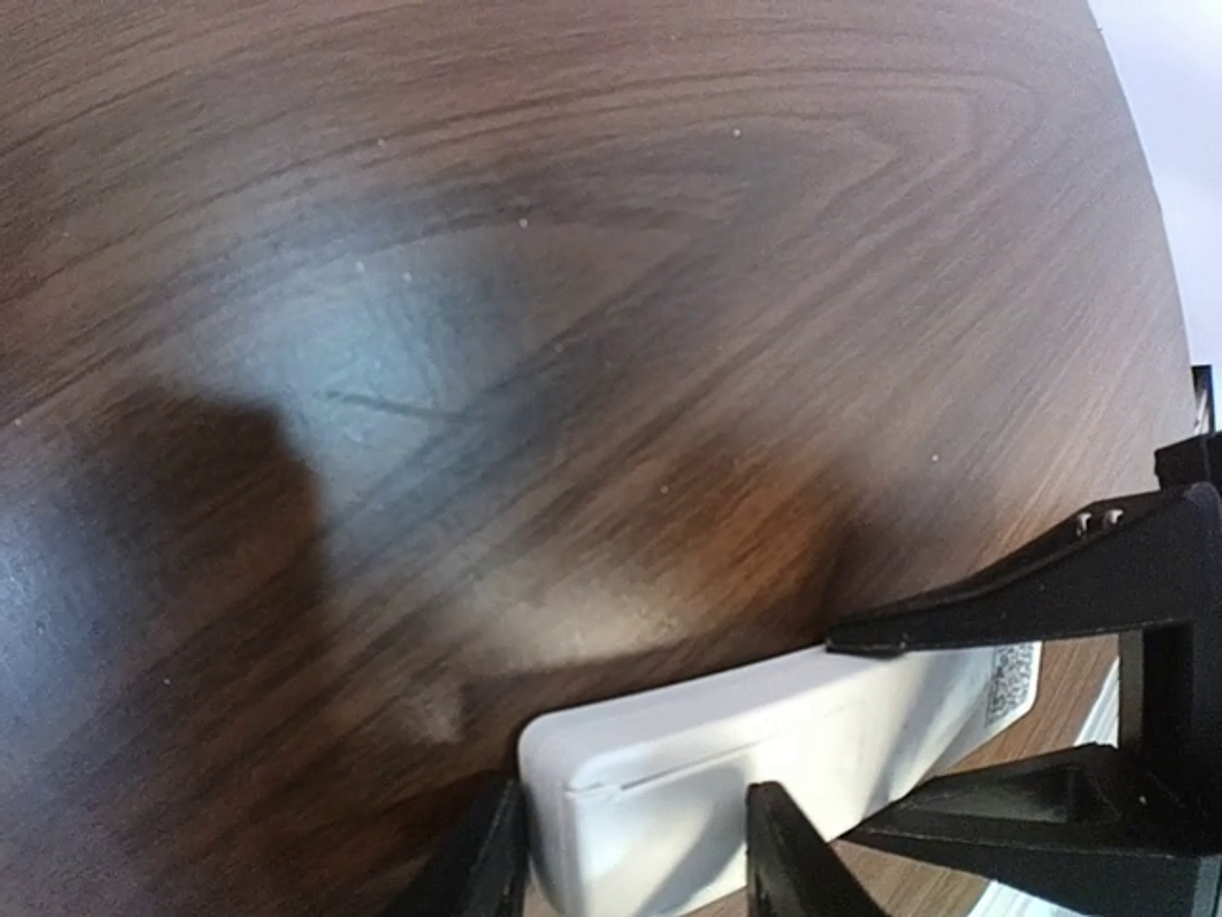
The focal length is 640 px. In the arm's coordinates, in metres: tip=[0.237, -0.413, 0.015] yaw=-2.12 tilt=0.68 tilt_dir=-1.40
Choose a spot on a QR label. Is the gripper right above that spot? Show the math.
QR label: pixel (1012, 686)
Spot straight below the gripper: (634, 811)
Error right in the image ≈ 0.113 m
Error up in the image ≈ -0.001 m
Image right, in the arm's axes = (cos(yaw), sin(yaw)) = (cos(-2.12), sin(-2.12)) = (-0.522, -0.853)
Image up, in the arm's axes = (-sin(yaw), cos(yaw)) = (0.853, -0.522)
Move = error right × image right + error up × image up = 0.113 × (-0.522, -0.853) + (-0.001) × (0.853, -0.522) = (-0.060, -0.096) m
Goal = tip + move = (0.237, -0.413) + (-0.060, -0.096) = (0.177, -0.509) m
Distance to move = √((-0.060)² + (-0.096)²) = 0.113 m
Lined up (within 0.02 m)? 0.113 ≥ 0.02, so no
